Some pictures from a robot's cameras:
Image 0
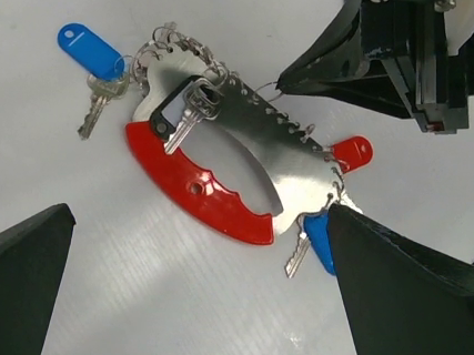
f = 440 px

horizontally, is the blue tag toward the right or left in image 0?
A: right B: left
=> B
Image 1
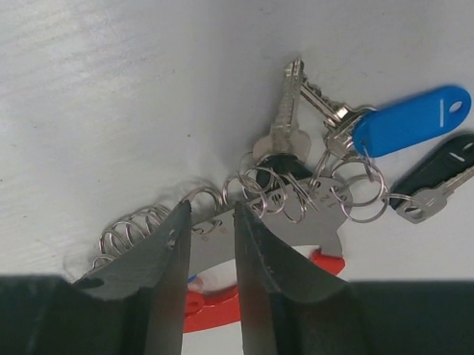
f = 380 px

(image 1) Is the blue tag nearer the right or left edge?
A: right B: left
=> A
